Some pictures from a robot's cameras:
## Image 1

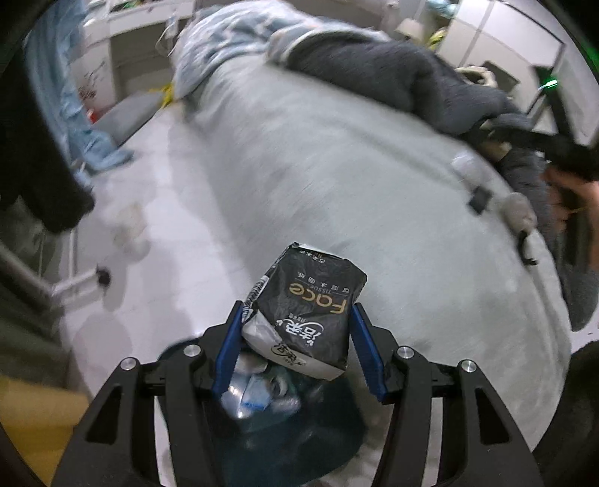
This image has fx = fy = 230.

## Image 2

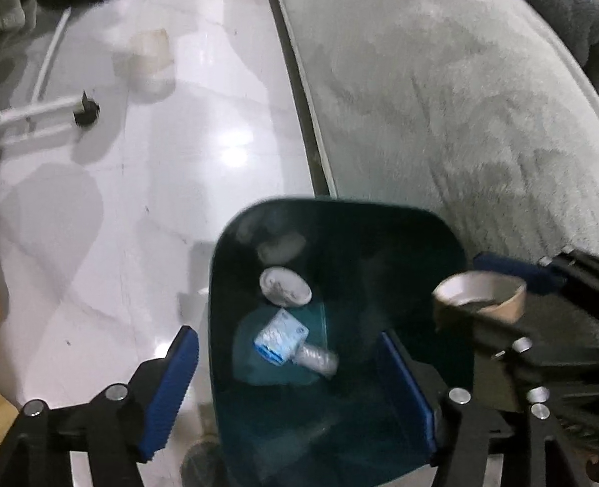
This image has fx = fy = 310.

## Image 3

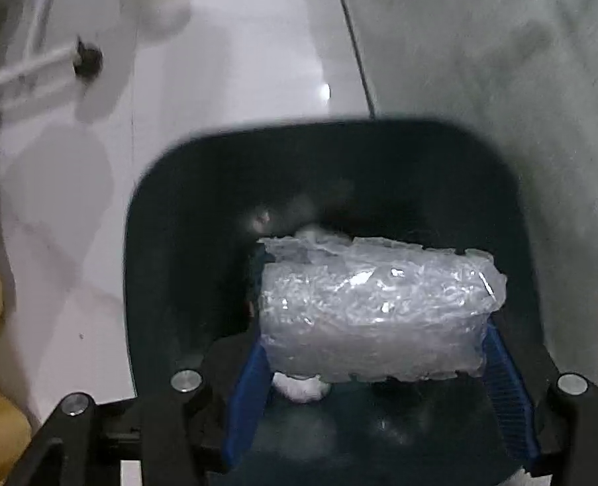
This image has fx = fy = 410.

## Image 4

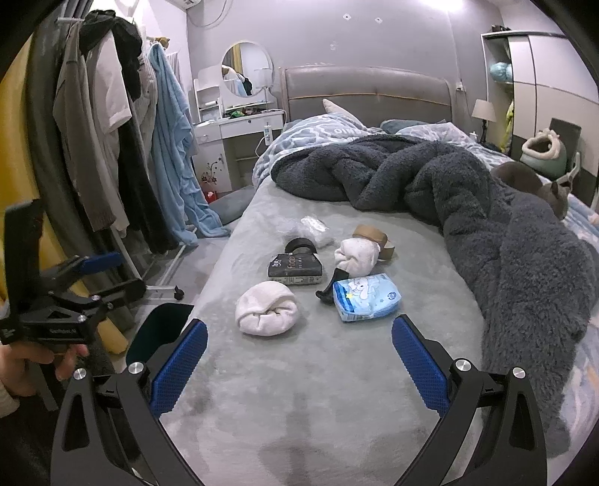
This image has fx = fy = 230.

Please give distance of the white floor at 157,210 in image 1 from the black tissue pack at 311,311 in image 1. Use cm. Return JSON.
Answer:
{"value_cm": 70.9}
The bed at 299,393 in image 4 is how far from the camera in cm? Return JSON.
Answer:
{"value_cm": 18.3}
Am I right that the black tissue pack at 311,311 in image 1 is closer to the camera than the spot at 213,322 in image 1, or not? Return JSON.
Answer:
{"value": true}
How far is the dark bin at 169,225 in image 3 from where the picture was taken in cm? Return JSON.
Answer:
{"value_cm": 23.1}
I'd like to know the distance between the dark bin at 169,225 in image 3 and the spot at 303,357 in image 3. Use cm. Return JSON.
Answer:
{"value_cm": 15.6}
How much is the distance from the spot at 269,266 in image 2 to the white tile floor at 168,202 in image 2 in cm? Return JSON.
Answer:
{"value_cm": 19.4}
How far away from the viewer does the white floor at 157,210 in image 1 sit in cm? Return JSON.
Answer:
{"value_cm": 63.2}
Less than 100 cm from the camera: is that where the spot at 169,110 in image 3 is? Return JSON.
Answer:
{"value": true}
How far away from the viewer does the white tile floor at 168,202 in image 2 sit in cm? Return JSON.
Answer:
{"value_cm": 45.5}
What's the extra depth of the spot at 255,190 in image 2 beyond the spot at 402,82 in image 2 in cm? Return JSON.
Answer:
{"value_cm": 22.6}
